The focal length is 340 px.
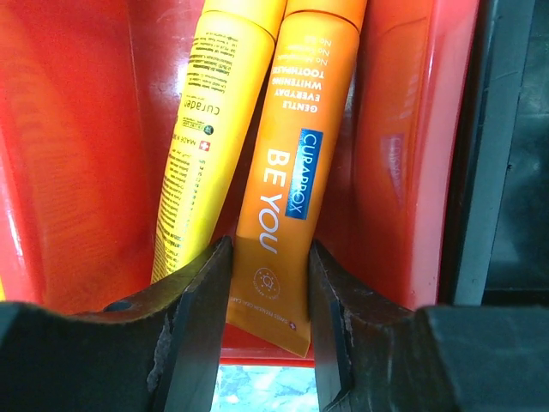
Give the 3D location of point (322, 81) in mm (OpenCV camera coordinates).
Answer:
(14, -41, 113)

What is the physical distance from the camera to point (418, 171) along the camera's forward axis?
8.4 cm

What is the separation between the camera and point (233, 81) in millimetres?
115

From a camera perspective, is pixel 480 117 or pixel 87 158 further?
pixel 87 158

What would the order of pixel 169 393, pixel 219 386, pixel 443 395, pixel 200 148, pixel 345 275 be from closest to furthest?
1. pixel 443 395
2. pixel 169 393
3. pixel 219 386
4. pixel 345 275
5. pixel 200 148

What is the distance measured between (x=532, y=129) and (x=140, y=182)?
175mm

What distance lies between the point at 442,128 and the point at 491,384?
0.209 ft

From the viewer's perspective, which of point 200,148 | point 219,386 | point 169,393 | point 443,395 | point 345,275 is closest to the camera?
point 443,395

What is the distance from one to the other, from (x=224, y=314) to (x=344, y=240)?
9.5 cm

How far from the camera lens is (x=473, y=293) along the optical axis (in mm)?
86

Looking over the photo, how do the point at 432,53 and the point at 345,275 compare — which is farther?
the point at 345,275

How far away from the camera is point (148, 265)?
0.16 metres

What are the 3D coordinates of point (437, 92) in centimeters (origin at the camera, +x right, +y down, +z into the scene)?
(3.7, -2.6, 7.8)

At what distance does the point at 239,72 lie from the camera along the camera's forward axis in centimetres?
11.6

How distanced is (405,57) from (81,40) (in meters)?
0.10

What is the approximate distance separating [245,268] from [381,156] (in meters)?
0.06

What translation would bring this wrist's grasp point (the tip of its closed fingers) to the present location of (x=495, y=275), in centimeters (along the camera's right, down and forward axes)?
(11.3, 1.8, 1.9)

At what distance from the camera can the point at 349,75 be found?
0.12 meters

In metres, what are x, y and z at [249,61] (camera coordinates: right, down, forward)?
(-0.011, -0.049, 0.116)

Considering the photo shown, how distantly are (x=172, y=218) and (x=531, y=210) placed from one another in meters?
0.16

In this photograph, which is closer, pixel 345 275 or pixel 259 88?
pixel 345 275

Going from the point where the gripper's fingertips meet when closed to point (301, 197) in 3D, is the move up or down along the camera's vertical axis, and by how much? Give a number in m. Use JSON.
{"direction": "up", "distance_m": 0.021}

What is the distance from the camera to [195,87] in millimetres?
117

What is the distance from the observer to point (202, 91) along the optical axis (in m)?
0.12

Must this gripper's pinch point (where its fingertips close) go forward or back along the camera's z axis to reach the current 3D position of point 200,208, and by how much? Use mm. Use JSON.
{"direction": "back", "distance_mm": 25}

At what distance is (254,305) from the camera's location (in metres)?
0.13

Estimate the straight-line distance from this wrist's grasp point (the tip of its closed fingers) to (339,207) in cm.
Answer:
3.8
